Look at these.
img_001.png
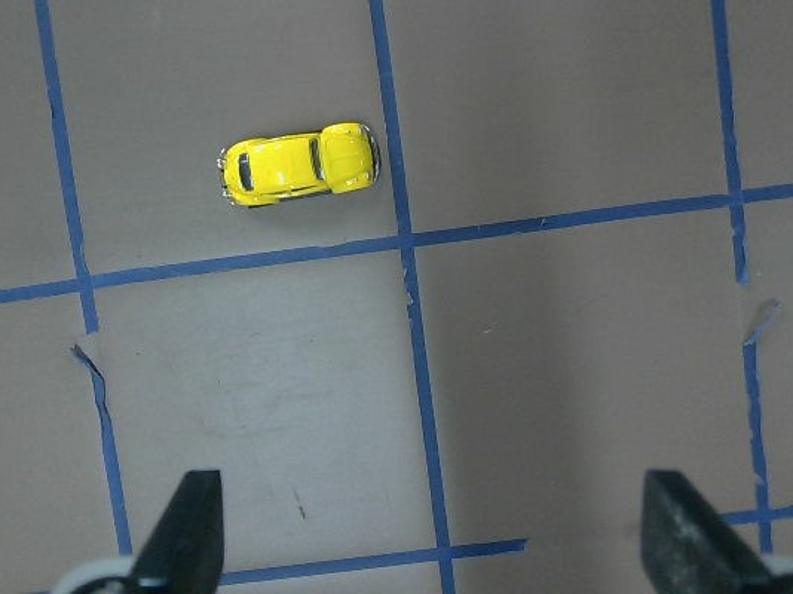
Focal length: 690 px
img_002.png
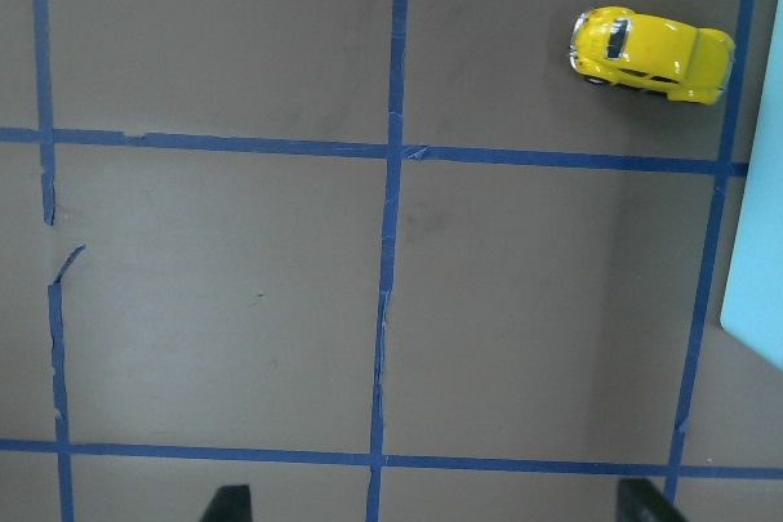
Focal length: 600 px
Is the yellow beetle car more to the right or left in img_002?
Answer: right
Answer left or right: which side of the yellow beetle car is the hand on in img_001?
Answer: right
